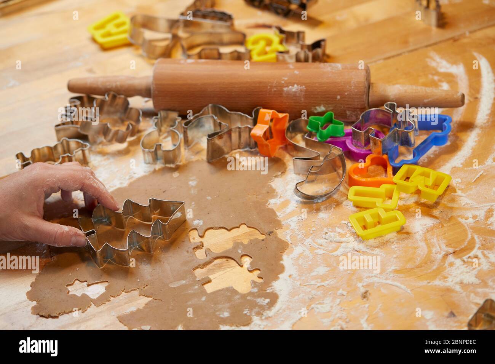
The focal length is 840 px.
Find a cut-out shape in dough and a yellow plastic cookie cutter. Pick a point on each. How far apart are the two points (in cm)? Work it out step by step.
Cut-out shape in dough: at (222, 238), depth ≈ 78.4 cm
Yellow plastic cookie cutter: at (422, 181), depth ≈ 80.7 cm
Offset across the image ≈ 19.9 cm
Depth offset = 80.7 − 78.4 = 2.3 cm
Total distance = √(offset across the image² + depth offset²) = √(19.9² + 2.3²) = 20.0 cm
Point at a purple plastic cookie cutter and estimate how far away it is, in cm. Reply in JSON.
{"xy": [350, 146], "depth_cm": 86.1}
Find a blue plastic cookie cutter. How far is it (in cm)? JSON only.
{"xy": [427, 142], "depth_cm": 85.3}
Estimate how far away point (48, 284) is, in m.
0.752
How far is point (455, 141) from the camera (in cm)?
86.9
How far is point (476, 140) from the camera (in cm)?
86.7
